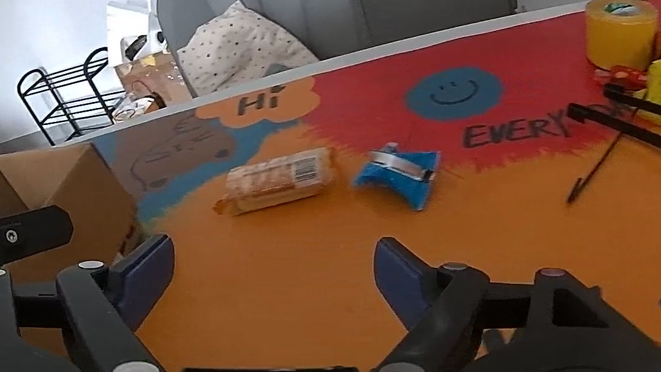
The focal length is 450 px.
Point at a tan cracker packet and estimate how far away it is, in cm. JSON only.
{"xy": [279, 181], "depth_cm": 35.5}
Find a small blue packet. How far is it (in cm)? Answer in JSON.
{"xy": [397, 173], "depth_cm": 31.1}
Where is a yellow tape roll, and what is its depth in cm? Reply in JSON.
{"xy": [621, 29], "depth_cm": 30.7}
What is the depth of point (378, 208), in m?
0.32
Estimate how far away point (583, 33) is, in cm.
40.3
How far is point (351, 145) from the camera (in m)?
0.40
